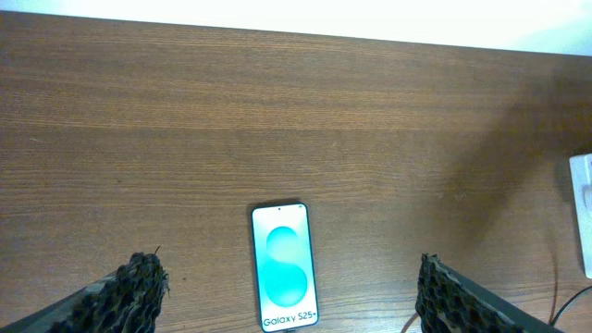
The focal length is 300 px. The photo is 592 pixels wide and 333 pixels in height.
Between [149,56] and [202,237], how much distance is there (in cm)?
25.2

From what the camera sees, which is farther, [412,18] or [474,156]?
[474,156]

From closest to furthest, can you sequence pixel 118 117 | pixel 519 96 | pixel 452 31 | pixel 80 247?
pixel 80 247 → pixel 118 117 → pixel 452 31 → pixel 519 96

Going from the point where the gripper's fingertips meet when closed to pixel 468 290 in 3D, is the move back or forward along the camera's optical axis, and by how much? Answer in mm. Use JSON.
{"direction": "back", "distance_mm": 21}

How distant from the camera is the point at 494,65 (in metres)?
0.521

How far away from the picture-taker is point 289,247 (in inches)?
15.61

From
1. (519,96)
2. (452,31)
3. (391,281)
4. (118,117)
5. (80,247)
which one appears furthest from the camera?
(519,96)

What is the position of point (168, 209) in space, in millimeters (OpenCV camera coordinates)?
(-163, 54, 382)

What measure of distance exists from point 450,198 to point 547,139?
0.755ft

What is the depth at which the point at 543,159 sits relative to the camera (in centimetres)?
51.4

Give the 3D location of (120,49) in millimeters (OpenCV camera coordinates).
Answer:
(-235, -157, 396)

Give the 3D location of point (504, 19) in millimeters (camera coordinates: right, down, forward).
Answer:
(308, -219, 441)

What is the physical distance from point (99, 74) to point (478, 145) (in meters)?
0.571

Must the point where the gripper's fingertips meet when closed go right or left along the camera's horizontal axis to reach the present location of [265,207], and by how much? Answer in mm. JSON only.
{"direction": "left", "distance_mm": 42}

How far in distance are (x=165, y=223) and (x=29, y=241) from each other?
0.490ft

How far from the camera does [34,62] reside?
373 millimetres

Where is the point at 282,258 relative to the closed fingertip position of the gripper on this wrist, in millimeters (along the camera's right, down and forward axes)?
(-18, 85, 298)

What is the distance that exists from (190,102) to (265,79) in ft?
0.358

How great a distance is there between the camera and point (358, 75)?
1.518ft

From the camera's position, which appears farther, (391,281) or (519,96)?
(519,96)

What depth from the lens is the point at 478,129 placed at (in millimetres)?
495

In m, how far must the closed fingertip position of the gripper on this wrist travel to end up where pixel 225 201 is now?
0.316

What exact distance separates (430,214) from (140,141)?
0.424 m

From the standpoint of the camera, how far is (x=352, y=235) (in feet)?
1.396

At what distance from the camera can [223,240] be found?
390 mm

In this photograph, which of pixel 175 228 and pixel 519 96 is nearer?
pixel 175 228

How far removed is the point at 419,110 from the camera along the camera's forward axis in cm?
47.6
